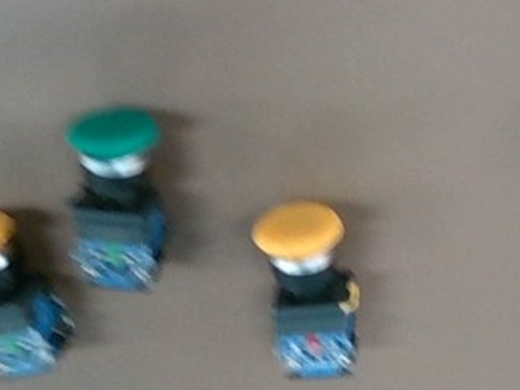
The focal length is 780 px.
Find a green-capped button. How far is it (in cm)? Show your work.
Pixel: (109, 133)
Edge pixels: (70, 142), (156, 125)
Size in the image = sqrt((156 - 70)^2 + (142 - 125)^2) = 88 px
Real size ≈ 3.7 cm
Distance from the camera = focal length * real size / size in the image = 780 * 3.7 / 88 = 32.8 cm
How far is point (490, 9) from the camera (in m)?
0.32
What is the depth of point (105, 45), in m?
0.34
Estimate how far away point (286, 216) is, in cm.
35.4
